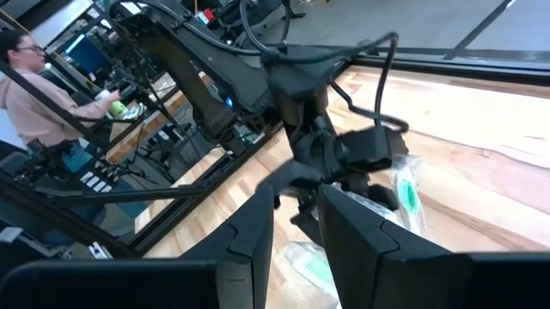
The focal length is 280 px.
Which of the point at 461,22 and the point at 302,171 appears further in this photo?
the point at 461,22

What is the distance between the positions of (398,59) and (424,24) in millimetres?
2118

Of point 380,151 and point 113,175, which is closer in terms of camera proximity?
point 380,151

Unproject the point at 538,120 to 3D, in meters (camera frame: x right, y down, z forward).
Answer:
(0.344, -0.040, 0.358)

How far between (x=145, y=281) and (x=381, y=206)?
0.931 feet

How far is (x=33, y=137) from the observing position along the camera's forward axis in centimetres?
157.0

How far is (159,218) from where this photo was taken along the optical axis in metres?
0.694

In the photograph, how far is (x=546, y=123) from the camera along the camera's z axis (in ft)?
1.148

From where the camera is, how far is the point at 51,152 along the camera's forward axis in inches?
60.80

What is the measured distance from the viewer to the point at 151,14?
35.7 centimetres

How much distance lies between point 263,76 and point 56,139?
179.1 centimetres

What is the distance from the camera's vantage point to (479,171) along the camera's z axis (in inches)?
14.02

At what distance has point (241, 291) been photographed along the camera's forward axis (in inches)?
1.92

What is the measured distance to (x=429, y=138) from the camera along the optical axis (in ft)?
1.424

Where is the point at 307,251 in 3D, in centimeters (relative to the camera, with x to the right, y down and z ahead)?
(5.0, 14.8, 41.4)

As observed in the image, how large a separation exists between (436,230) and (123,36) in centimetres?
50.1

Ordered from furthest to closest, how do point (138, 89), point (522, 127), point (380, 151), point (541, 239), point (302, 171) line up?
point (138, 89) > point (522, 127) > point (541, 239) > point (380, 151) > point (302, 171)
